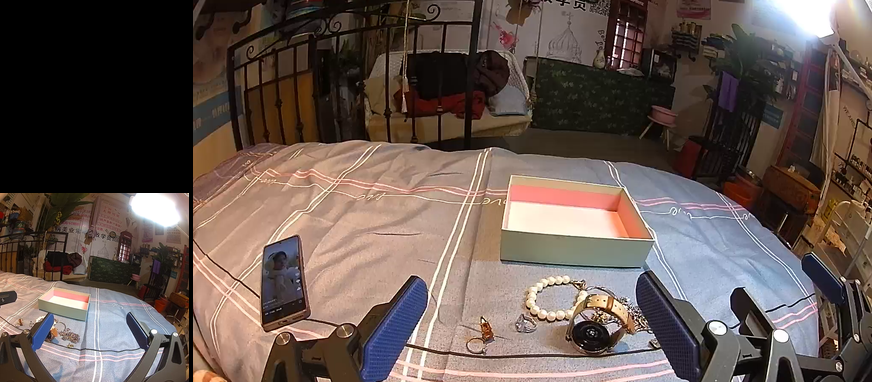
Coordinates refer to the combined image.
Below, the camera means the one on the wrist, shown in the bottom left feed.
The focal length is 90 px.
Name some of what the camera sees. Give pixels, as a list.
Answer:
- chain (69,334)

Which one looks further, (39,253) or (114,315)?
(39,253)

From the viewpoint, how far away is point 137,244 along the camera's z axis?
10.288 feet

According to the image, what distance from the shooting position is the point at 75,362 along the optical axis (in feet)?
0.48

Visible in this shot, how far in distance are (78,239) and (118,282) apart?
1.96 metres

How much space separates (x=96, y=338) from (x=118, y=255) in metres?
3.25

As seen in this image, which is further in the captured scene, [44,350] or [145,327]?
[44,350]

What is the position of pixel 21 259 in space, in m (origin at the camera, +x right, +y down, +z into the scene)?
(-1.460, -0.569, 1.307)

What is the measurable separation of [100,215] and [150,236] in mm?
1988

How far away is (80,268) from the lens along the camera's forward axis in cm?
180.4

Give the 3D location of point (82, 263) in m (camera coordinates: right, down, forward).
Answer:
(-0.266, -0.541, 2.002)

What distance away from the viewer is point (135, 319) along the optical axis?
0.09 m

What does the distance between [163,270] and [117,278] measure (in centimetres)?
157.1

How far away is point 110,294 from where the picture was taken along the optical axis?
59.7cm

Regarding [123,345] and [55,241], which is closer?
[123,345]

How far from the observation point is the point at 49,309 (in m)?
0.30

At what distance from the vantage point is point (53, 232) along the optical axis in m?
0.86

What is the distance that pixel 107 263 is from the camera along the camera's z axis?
8.876 feet
